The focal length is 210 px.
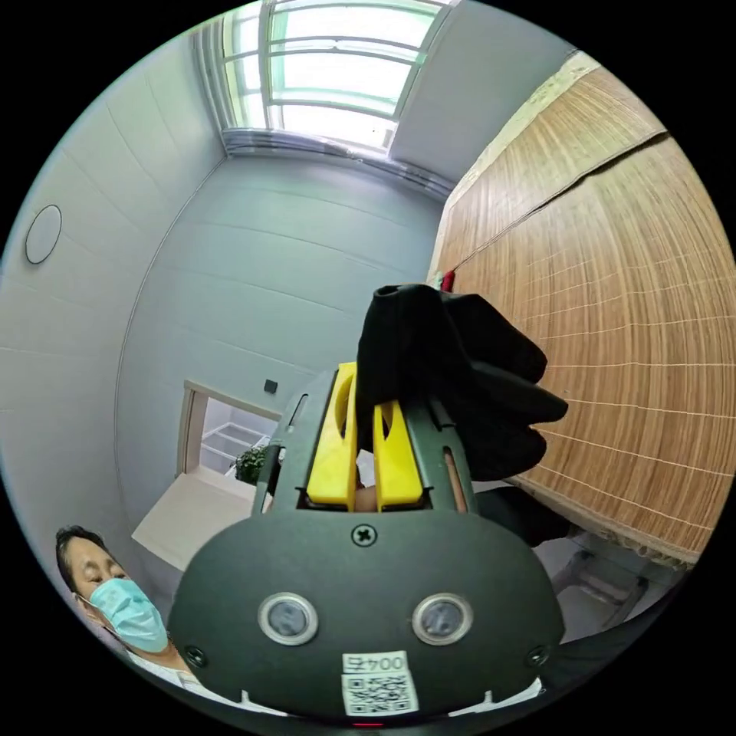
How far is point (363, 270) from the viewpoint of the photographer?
171.8cm

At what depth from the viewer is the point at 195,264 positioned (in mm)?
1435

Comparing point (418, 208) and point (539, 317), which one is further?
point (418, 208)

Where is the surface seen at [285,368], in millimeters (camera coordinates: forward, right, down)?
(1638, -676, -45)

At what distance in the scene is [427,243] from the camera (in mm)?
1804

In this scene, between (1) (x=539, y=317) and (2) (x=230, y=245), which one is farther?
(2) (x=230, y=245)

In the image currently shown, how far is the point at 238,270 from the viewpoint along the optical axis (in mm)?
1519

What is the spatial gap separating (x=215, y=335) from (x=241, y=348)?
0.278 m

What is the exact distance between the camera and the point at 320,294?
1.663 metres

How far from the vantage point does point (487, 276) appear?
651mm

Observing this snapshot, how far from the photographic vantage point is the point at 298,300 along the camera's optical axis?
64.30 inches

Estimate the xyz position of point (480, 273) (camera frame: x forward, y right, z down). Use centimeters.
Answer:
(69.7, 41.8, -38.0)

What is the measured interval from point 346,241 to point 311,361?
110.2 centimetres

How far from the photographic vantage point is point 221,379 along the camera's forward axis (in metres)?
1.532

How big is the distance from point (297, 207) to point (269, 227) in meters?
0.331

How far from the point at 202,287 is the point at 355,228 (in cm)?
147.0

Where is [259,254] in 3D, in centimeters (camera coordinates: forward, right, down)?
(154.5, -95.7, -103.5)

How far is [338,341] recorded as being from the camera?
1707mm

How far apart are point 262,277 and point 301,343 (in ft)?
2.222

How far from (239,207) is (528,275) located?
2.406 meters

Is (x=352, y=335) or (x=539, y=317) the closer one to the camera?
(x=539, y=317)
